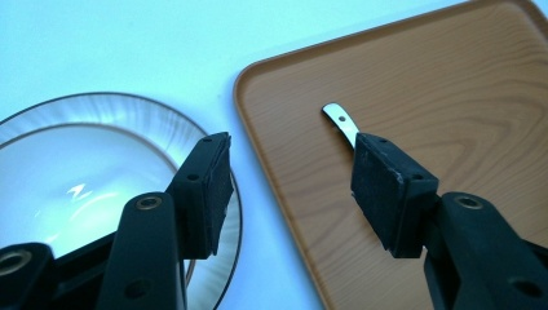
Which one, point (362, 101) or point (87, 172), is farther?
point (362, 101)

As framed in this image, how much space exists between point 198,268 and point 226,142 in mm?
117

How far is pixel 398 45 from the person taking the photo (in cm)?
28.4

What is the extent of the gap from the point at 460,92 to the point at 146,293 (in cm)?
32.7

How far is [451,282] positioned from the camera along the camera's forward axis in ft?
0.210

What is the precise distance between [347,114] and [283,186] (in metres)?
0.083

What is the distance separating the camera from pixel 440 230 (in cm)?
6.9

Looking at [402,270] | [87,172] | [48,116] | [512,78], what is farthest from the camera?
[512,78]

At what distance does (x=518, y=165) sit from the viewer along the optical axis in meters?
0.270

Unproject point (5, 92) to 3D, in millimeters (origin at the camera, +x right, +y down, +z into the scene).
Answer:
(-200, -47, 208)

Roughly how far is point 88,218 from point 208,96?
12.4 cm

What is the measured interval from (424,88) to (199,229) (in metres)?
0.273

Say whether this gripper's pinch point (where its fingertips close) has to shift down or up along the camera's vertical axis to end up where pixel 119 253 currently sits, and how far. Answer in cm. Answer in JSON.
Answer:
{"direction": "down", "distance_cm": 1.8}

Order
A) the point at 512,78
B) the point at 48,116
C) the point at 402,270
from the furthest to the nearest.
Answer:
the point at 512,78
the point at 402,270
the point at 48,116

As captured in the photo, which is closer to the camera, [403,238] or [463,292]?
[463,292]

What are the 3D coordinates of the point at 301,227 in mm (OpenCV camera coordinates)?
(21, 56, 215)

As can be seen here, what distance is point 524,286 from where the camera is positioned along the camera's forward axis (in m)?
0.049

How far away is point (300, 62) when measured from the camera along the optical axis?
0.256 m

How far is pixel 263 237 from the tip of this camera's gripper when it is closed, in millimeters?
117

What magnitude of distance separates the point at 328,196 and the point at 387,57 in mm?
156

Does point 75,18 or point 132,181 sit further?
point 75,18

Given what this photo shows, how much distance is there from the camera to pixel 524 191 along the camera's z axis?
26.3 centimetres

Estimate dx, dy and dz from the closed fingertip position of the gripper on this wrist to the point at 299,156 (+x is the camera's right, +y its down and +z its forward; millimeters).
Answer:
(11, -1, 119)

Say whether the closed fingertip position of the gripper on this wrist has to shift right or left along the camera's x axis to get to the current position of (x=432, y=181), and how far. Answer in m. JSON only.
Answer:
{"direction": "right", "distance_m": 0.032}

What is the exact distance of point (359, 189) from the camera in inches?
3.97

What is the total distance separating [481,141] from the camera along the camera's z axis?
269 mm

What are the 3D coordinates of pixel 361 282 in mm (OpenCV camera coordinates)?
(66, 97, 212)
